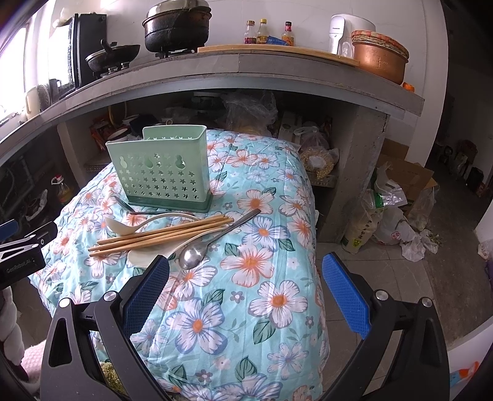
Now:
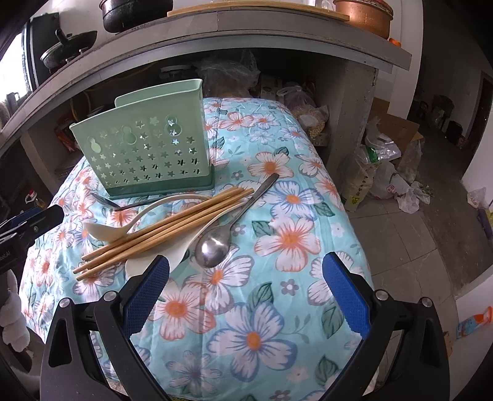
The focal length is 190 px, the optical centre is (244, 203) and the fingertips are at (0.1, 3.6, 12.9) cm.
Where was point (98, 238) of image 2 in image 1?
[113, 230]
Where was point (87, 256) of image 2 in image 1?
[101, 241]
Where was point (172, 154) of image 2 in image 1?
[178, 182]
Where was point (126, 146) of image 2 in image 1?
[146, 168]
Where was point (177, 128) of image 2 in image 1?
[182, 164]
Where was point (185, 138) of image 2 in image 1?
[188, 172]
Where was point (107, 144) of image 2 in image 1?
[132, 164]
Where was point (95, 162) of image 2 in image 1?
[121, 174]
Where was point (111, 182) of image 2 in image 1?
[131, 191]
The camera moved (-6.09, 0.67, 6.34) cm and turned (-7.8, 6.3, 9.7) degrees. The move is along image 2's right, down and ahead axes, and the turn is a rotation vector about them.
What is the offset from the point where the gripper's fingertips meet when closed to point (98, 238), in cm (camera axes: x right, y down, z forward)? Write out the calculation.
In image 1: (113, 230)
Lens distortion: too large to triangulate
Depth ≈ 18.5 cm
Right of the camera ≈ -18.4 cm
Down from the camera ≈ 4.4 cm
From the fingertips = (right, down, depth) - fingertips = (-18.4, 4.4, 18.5) - (0.1, 3.6, 12.9) = (-18.5, 0.8, 5.6) cm
Is that point where the fingertips would close? no
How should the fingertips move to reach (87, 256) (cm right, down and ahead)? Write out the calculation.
In image 1: (101, 241)
Lens distortion: too large to triangulate
Depth ≈ 18.1 cm
Right of the camera ≈ -20.8 cm
Down from the camera ≈ 7.0 cm
From the fingertips = (right, down, depth) - fingertips = (-20.8, 7.0, 18.1) - (0.1, 3.6, 12.9) = (-20.9, 3.4, 5.2) cm
Is that point where the fingertips would close? no
